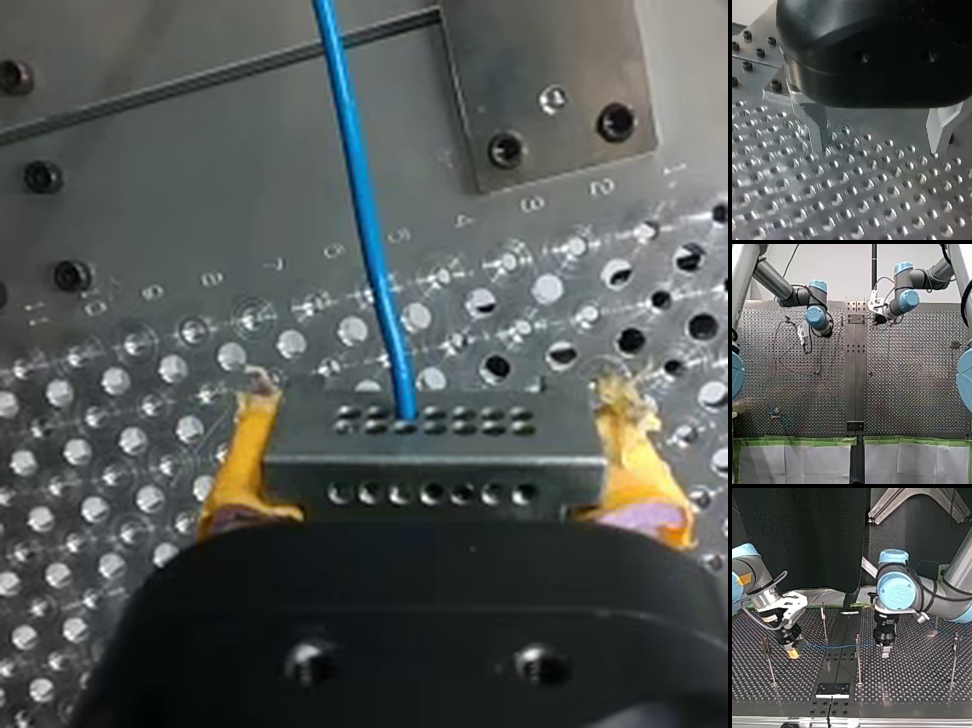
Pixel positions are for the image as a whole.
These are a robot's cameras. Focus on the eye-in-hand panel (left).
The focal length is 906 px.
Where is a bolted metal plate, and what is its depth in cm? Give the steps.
Pixel: (541, 83)
Endpoints: (460, 98), (645, 61)
Span in pixels = sqrt((645 - 460)^2 + (98 - 61)^2) = 189 px
Physical span: about 5.1 cm
Depth = focal length * physical span / span in pixels = 906 * 5.1 / 189 = 24.4 cm
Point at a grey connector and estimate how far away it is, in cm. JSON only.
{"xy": [429, 462], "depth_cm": 10.9}
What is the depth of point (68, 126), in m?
0.280
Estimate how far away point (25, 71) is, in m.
0.276
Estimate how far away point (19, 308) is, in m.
0.294
